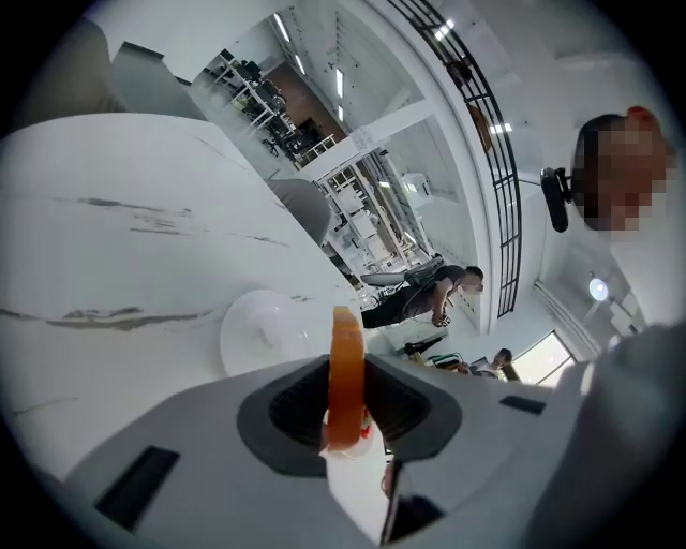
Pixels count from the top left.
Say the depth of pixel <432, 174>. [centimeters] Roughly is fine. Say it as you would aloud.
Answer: Two hundred sixty-five centimetres.
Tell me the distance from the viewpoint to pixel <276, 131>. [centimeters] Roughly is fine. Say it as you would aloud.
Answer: Three hundred ninety-one centimetres.
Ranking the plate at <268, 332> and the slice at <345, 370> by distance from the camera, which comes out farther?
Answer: The plate.
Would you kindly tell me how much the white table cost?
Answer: Sorry, the photo can't show that.
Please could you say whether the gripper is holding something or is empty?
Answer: It's holding something orange.
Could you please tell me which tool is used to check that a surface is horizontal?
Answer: A spirit level.
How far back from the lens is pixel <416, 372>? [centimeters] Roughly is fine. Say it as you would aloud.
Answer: Eight centimetres.
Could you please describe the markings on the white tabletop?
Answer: The white tabletop has irregular grey-brown streaks that look like marble veining.
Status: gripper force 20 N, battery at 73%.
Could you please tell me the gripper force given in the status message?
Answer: The gripper force is given as 20 N.
